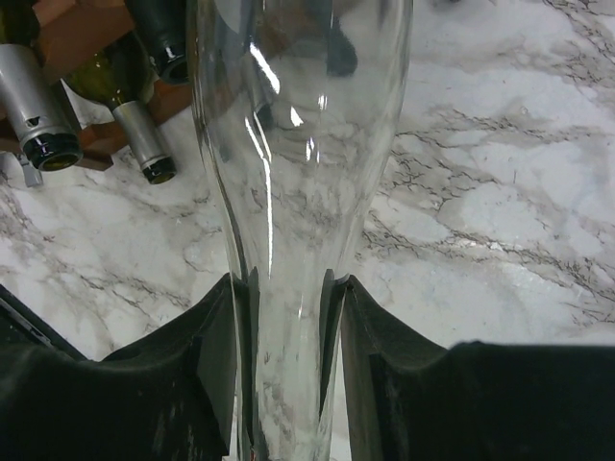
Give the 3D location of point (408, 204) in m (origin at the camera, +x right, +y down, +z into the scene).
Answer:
(0.082, -0.024, 0.313)

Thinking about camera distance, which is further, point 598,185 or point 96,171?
point 96,171

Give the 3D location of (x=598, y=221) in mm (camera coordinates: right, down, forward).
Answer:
(220, -9, 284)

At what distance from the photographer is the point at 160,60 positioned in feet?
0.640

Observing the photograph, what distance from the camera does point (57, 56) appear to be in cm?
22.6

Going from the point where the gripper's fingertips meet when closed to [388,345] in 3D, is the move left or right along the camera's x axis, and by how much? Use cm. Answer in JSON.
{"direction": "right", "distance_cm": 2.2}

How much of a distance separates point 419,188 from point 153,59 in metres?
0.215

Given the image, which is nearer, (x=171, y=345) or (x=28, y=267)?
(x=171, y=345)

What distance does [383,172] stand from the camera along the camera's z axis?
31.7 centimetres

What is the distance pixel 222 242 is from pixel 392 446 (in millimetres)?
304

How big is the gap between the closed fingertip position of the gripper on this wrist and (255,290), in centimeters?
2.9

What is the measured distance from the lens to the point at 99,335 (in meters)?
0.377

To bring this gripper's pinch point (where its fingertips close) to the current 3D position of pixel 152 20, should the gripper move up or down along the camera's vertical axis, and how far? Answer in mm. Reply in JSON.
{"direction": "up", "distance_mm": 130}

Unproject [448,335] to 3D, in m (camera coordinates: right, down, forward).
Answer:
(0.113, 0.084, 0.307)

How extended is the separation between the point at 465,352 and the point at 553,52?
345mm

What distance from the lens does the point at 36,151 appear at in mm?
210

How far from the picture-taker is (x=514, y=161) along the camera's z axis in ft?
0.971

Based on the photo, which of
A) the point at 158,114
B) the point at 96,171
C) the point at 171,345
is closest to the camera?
the point at 171,345

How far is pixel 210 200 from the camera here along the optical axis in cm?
35.1

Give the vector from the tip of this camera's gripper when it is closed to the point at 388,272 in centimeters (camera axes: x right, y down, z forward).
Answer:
(7.2, 1.3, 16.8)

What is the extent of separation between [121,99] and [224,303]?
0.280 m

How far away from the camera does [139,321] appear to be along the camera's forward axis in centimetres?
36.7

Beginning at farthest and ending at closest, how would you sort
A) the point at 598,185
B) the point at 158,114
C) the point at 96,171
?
1. the point at 96,171
2. the point at 158,114
3. the point at 598,185

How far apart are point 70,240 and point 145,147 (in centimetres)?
14.8

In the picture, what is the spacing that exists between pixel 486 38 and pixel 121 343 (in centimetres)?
43.0

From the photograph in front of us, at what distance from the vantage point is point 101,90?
0.314m

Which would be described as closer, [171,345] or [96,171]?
[171,345]
